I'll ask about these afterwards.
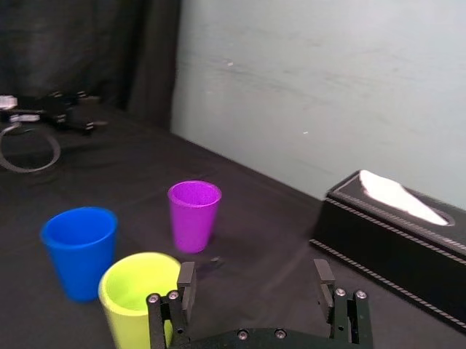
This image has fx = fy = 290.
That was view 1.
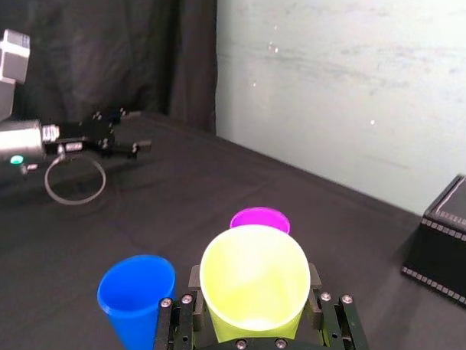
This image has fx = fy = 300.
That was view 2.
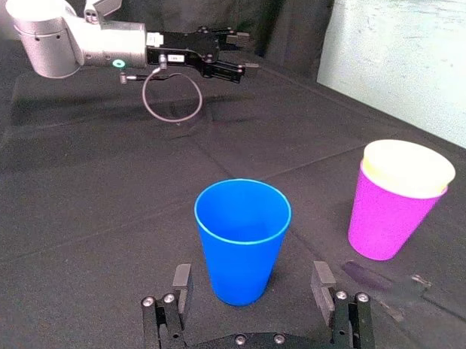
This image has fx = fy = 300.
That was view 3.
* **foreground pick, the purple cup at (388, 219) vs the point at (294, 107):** the purple cup at (388, 219)
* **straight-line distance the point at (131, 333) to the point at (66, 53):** 33.4 cm
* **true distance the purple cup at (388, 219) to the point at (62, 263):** 27.2 cm
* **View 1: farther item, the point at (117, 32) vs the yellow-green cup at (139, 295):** the point at (117, 32)
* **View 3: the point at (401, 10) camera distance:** 72.6 cm
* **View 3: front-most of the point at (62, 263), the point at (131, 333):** the point at (131, 333)
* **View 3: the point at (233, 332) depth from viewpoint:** 20.9 cm
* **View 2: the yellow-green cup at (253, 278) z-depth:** 18.4 cm
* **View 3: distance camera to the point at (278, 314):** 22.1 cm
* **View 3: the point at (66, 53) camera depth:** 36.5 cm
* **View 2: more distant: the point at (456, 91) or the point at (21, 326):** the point at (456, 91)
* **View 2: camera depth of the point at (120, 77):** 86.6 cm
